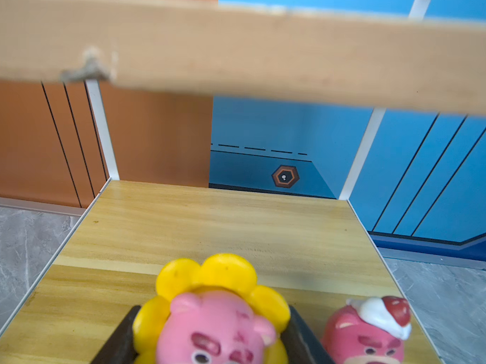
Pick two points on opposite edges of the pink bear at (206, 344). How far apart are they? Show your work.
Real size ≈ 3.4 cm
Endpoints: (157, 344), (270, 344)
Size in pixels = 270 - 157 = 113 px
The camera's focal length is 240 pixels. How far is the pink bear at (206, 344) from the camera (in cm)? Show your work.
Depth = focal length · real size / size in pixels = 240 · 3.4 / 113 = 7.2 cm
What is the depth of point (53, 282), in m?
0.184
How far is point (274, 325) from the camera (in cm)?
8.0
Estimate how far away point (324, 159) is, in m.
0.394
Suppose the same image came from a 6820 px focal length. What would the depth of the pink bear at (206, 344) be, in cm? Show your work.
Depth = focal length · real size / size in pixels = 6820 · 3.4 / 113 = 205.2 cm
